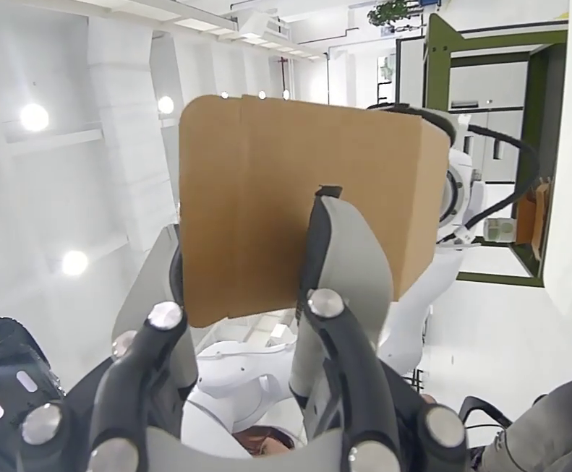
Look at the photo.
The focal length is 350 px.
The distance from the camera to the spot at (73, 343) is 4.15 meters.
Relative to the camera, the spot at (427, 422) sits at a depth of 0.07 meters.
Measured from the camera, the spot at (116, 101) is 4.18 meters away.
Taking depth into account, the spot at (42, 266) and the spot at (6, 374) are 4.22 meters apart.
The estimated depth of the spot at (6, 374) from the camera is 0.45 meters.
